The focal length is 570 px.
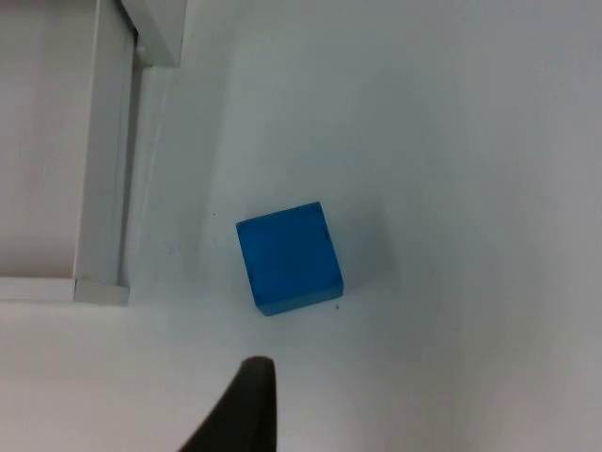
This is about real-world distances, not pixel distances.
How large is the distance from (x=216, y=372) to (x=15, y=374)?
122 mm

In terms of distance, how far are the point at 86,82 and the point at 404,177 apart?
0.228 metres

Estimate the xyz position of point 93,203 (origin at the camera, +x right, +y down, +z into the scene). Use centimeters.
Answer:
(-11.4, -2.1, 31.8)

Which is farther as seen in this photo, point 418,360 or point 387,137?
point 387,137

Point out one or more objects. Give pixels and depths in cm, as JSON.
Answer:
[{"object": "block", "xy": [287, 256], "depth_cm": 30.8}]

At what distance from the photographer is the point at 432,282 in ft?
1.143

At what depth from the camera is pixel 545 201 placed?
35.7cm

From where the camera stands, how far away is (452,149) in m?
0.370

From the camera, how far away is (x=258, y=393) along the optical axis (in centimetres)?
9.8

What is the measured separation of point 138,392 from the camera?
34.2cm

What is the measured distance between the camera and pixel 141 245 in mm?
366

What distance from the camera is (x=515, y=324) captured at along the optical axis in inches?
13.34

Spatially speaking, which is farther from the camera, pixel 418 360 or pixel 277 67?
pixel 277 67

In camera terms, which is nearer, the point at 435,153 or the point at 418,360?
the point at 418,360

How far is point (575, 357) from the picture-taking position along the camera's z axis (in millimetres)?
332

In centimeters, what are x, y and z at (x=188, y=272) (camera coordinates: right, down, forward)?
(-7.0, 1.9, 36.0)

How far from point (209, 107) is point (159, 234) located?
0.094 meters

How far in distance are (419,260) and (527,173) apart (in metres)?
0.088
